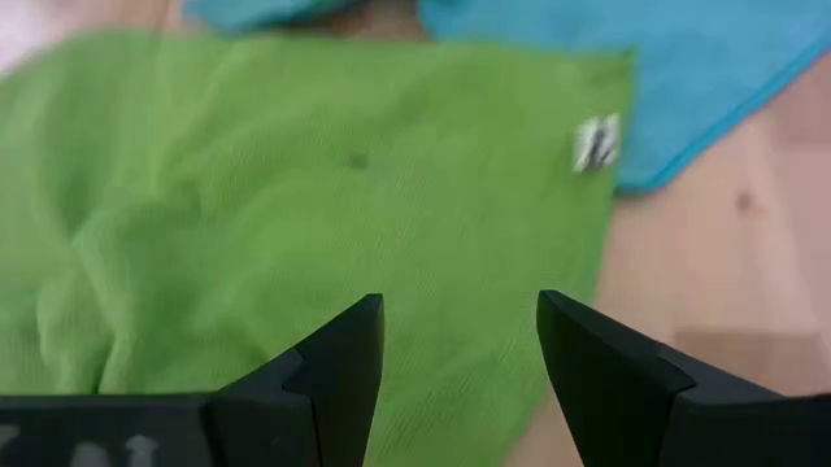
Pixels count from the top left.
To reach the white care tag, what x, y, z offset in m should be added to the fingertip position? Axes are the camera's: x right, y down, z forward.
(0.062, -0.062, 0.059)
